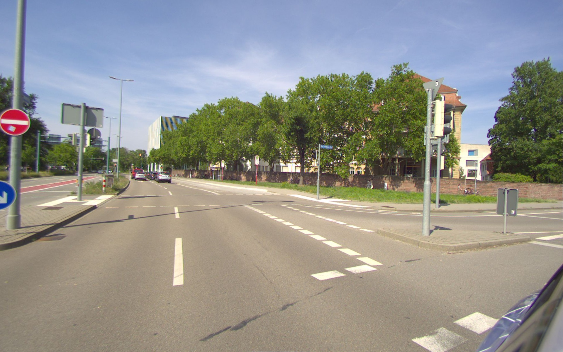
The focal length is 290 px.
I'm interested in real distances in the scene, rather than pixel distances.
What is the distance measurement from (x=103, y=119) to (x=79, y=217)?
7.12 meters

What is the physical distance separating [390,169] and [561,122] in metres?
34.8

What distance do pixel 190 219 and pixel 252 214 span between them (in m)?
2.29

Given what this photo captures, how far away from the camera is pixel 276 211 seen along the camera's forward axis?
39.0 feet

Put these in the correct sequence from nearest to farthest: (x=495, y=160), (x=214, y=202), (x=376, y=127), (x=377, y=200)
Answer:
(x=214, y=202), (x=377, y=200), (x=376, y=127), (x=495, y=160)

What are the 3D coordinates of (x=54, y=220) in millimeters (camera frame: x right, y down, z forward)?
(-6143, 1269, 8000)

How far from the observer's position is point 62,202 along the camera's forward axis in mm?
13182

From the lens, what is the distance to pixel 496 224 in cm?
1098

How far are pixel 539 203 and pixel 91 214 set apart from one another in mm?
35542

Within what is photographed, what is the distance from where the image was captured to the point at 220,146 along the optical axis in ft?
196

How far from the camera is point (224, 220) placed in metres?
9.04

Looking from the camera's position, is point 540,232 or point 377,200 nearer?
point 540,232

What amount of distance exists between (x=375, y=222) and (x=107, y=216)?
8.88 m

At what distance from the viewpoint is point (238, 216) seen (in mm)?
10190

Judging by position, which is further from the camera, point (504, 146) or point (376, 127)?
point (504, 146)

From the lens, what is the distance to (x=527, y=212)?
17.9 meters

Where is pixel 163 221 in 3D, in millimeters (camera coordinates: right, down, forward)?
(-3446, 1413, 8794)

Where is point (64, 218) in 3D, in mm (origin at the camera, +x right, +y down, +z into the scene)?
(-6073, 1266, 8295)

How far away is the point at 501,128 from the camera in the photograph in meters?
64.4

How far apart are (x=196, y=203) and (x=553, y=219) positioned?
57.0 ft

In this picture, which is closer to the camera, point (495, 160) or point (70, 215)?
point (70, 215)

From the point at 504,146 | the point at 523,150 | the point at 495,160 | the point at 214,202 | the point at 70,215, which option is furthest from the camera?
the point at 495,160

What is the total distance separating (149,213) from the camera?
1048cm
